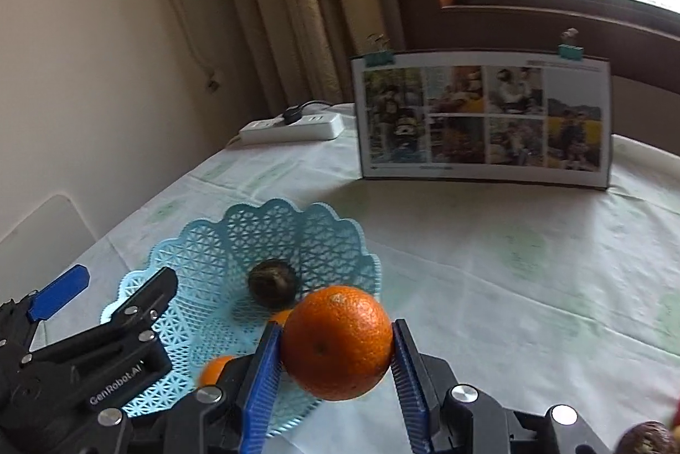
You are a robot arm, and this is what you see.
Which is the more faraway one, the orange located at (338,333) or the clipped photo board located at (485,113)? The clipped photo board
